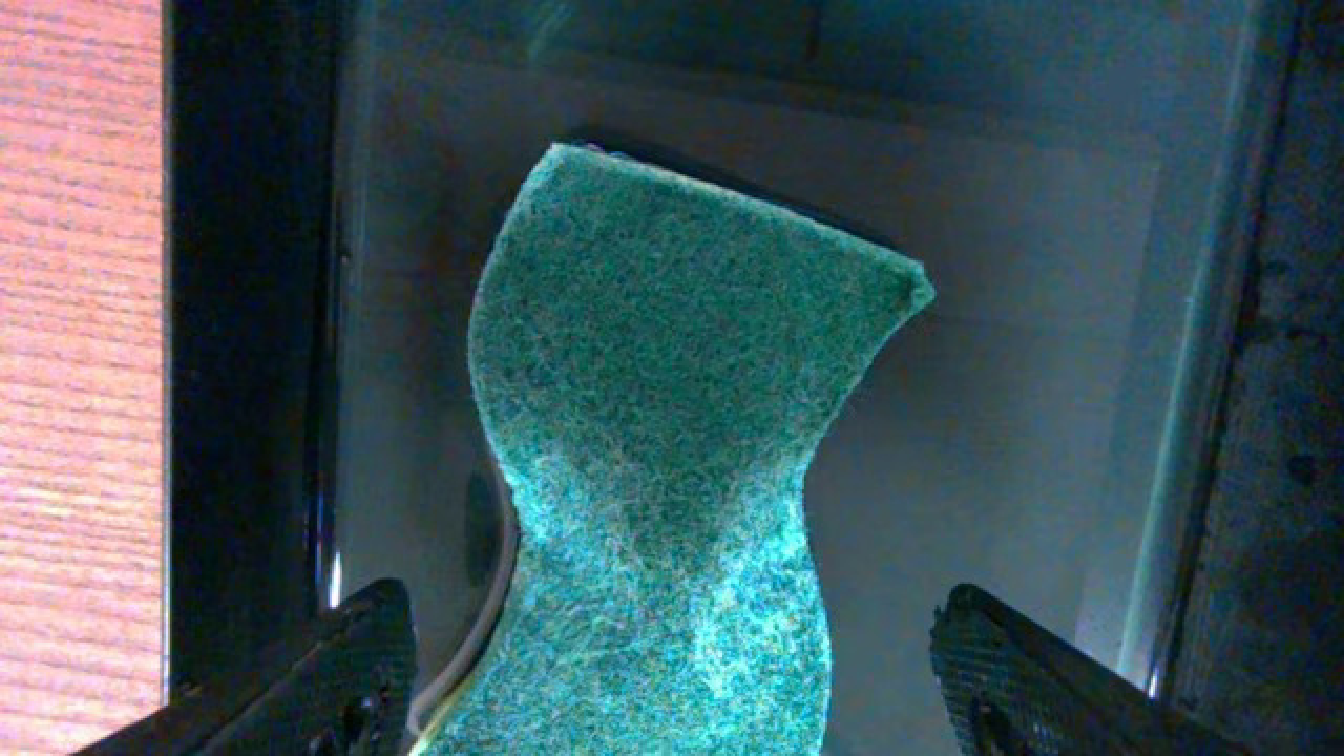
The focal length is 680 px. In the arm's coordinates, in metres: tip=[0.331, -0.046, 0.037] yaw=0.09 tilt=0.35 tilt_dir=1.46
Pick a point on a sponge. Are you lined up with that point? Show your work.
Sponge: at (675, 421)
Spot straight below the gripper: (663, 569)
Gap right in the picture ≈ 0.001 m
Gap up in the picture ≈ 0.025 m
Picture right, in the arm's axes = (cos(yaw), sin(yaw)) = (cos(0.09), sin(0.09)) = (0.996, 0.090)
Picture up, in the arm's axes = (-sin(yaw), cos(yaw)) = (-0.090, 0.996)
Move = gap right × picture right + gap up × picture up = 0.001 × (0.996, 0.090) + 0.025 × (-0.090, 0.996) = (-0.001, 0.025) m
New position = tip + move = (0.331, -0.046) + (-0.001, 0.025) = (0.330, -0.021) m
Distance to move = √((-0.001)² + 0.025²) = 0.025 m
Lined up (within 0.02 m)? 0.025 ≥ 0.02, so no
